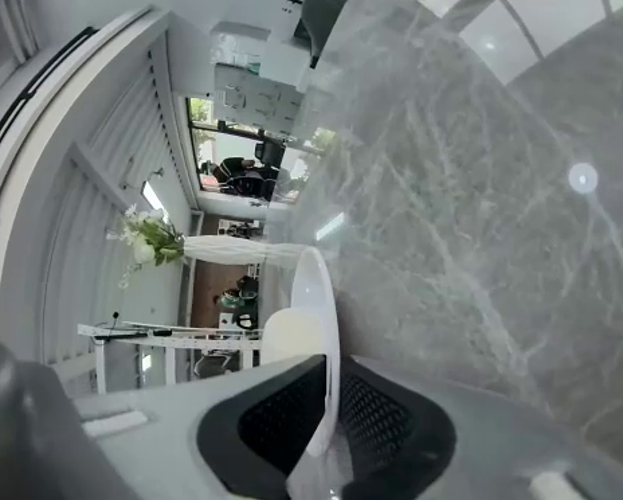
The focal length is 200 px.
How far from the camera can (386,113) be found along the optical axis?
102mm

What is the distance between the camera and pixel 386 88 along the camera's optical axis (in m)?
0.103

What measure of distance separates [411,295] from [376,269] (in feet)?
0.089

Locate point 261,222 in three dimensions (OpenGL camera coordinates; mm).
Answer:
(-1499, 819, -5989)

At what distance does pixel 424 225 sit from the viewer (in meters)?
0.074

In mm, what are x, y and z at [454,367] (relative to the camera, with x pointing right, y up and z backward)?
(49, -41, -54)

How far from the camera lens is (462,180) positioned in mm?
59

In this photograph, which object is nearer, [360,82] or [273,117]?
[360,82]

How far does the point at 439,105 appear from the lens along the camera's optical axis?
0.066 metres

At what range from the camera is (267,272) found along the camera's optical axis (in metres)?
0.470

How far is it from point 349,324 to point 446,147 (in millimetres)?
108

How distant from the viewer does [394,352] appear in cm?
8.1

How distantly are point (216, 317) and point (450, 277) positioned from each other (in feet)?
20.568

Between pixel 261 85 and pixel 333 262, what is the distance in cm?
300.0

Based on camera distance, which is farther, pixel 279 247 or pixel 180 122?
pixel 180 122

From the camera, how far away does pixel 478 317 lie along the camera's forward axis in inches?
1.96

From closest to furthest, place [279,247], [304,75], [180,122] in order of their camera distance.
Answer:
[279,247] → [304,75] → [180,122]
